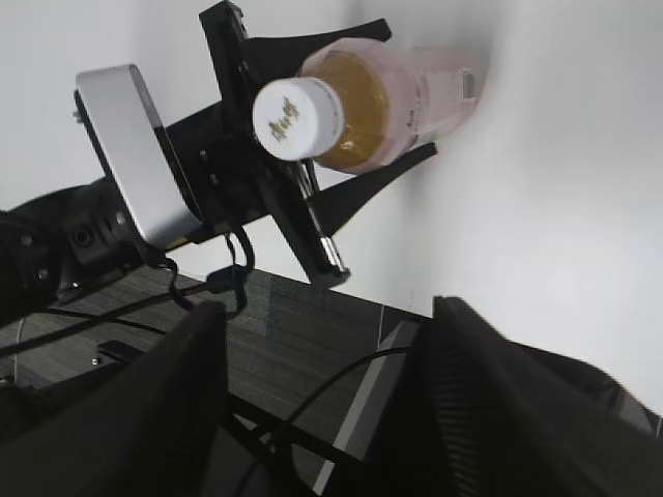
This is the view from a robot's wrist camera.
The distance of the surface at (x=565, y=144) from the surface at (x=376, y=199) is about 145 mm.
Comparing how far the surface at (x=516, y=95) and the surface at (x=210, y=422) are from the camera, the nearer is the surface at (x=210, y=422).
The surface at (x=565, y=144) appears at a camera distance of 343 mm.
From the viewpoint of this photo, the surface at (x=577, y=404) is 76 mm away.
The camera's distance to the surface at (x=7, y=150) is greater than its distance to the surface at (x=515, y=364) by 598 mm.
